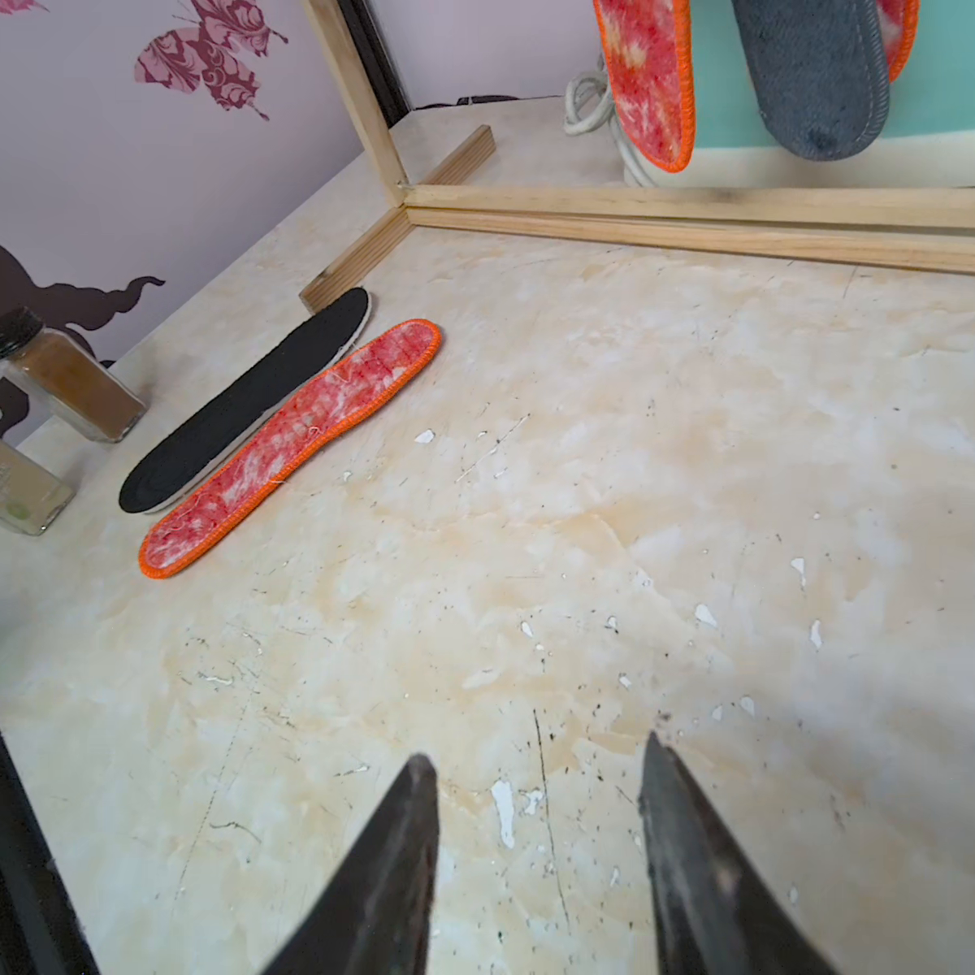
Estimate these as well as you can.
**Question:** After a 80 cm push forward along its pointing axis, is the end effector still shy of the orange-edged insole at (354, 387)? Format: JSON
**Answer:** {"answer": false}

**Question:** Lateral offset direction of the orange-edged insole at (354, 387) relative to the TCP: left or right? Format: JSON
**Answer:** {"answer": "left"}

